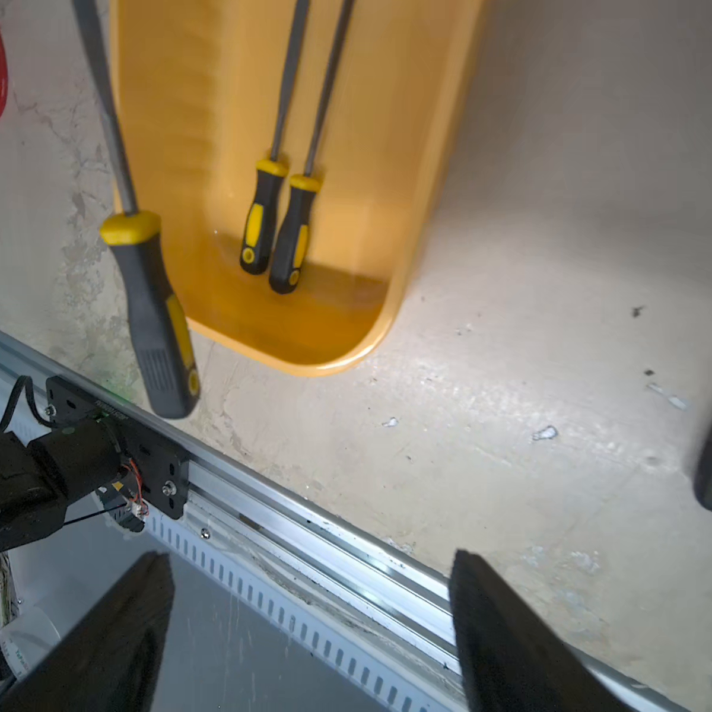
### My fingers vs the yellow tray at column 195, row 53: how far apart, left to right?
66 mm to the left

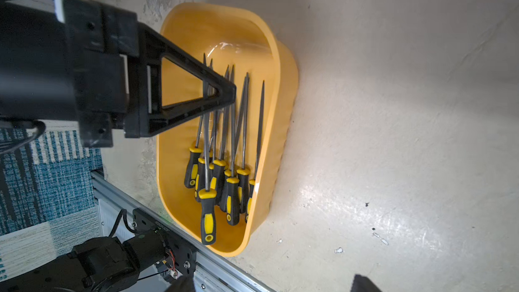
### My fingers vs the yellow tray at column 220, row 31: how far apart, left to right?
67 mm to the left

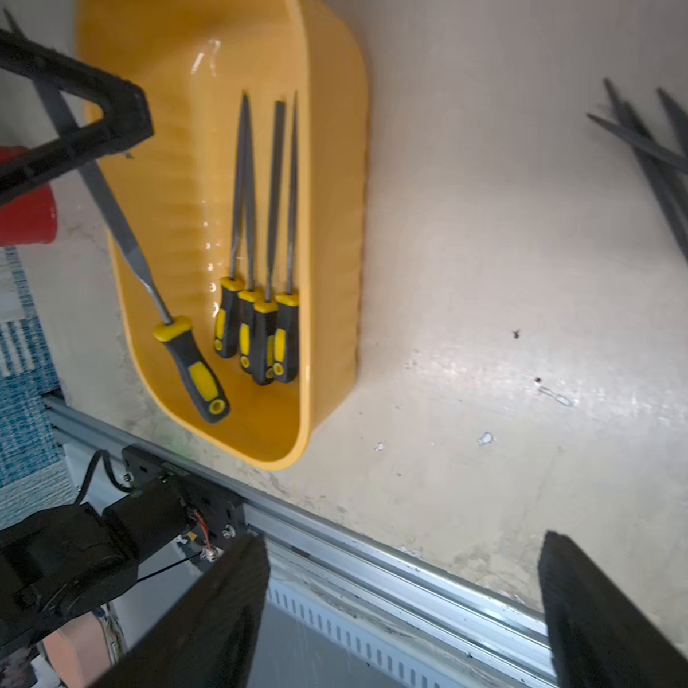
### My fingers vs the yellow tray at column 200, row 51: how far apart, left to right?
136 mm to the left

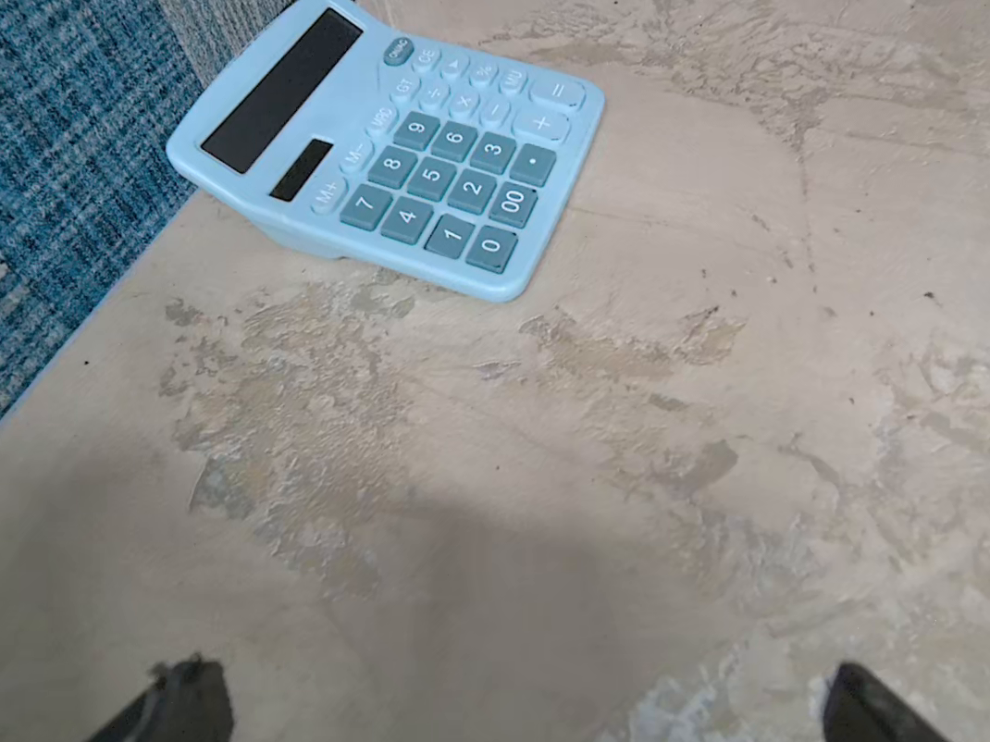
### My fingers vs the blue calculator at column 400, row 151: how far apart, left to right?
52 mm to the left

